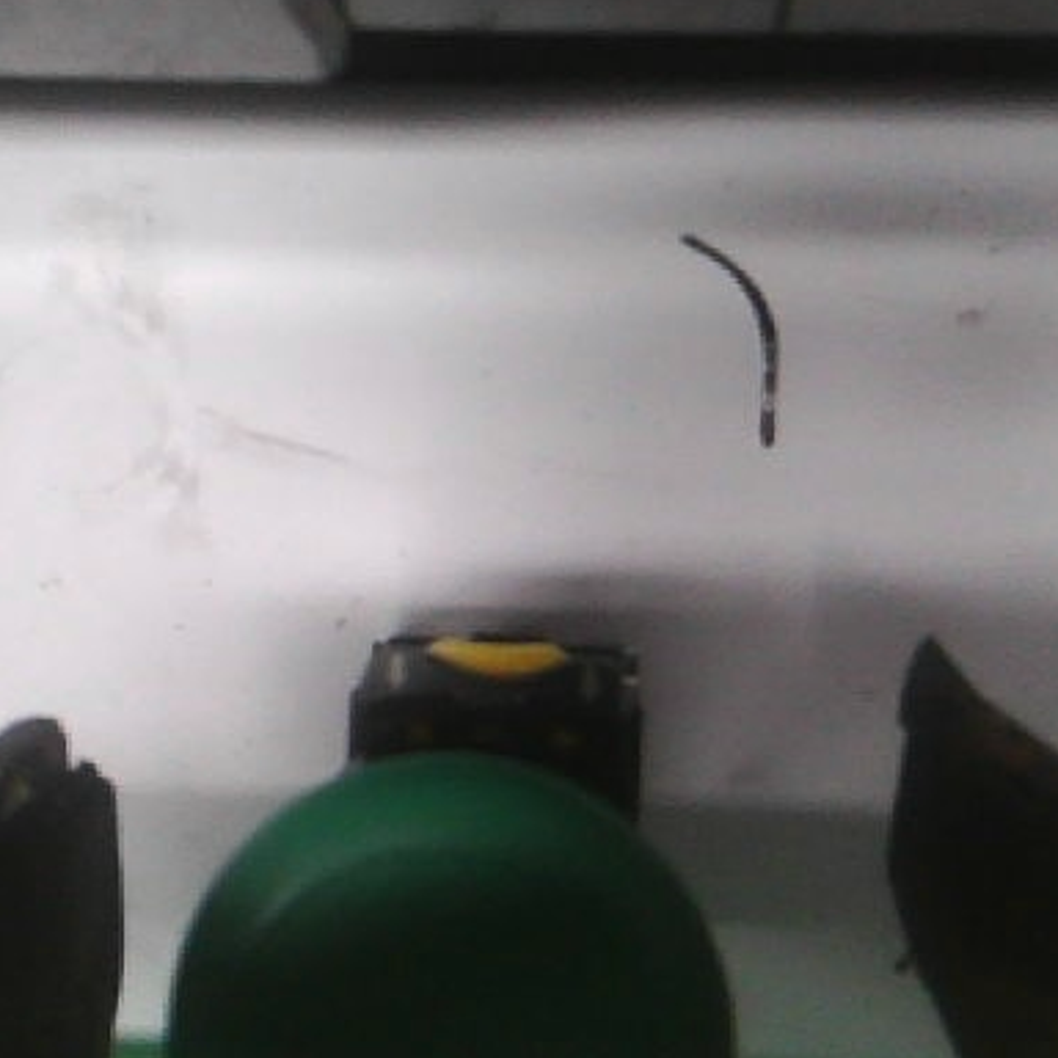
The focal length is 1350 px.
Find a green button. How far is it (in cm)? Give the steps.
Location: (450, 943)
Endpoints: (185, 942), (712, 942)
Size in pixels = 712 - 185 = 527 px
Physical size ~ 3.6 cm
Distance = focal length * physical size / size in pixels = 1350 * 3.6 / 527 = 9.2 cm
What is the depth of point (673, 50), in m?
0.17
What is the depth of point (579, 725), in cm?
13.0
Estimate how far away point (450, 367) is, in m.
0.17
